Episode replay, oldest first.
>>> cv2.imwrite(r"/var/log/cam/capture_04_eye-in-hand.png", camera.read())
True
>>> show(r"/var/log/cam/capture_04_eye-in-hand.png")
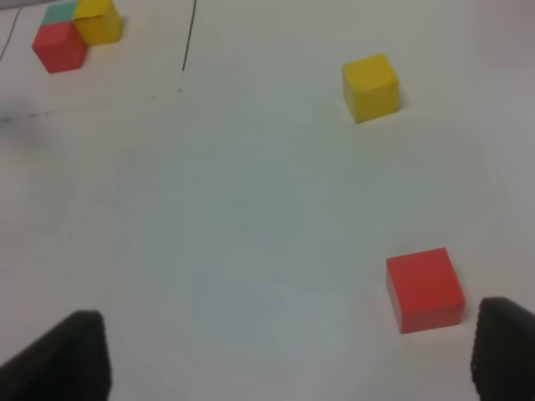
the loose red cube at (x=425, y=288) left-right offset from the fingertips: 0.10 metres to the right
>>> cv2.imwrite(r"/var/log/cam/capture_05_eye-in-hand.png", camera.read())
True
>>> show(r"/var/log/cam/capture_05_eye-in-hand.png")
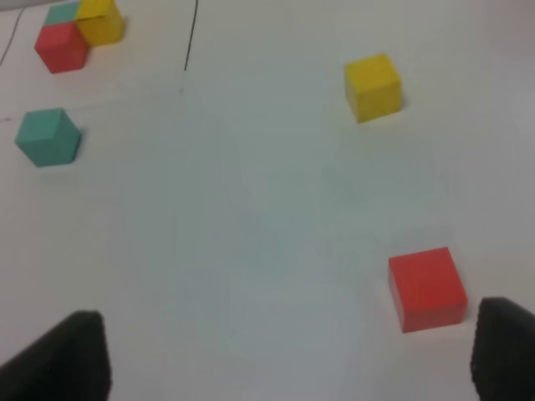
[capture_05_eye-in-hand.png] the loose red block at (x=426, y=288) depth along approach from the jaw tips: 0.16 metres
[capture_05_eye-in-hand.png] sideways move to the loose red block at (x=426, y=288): 0.10 metres to the right
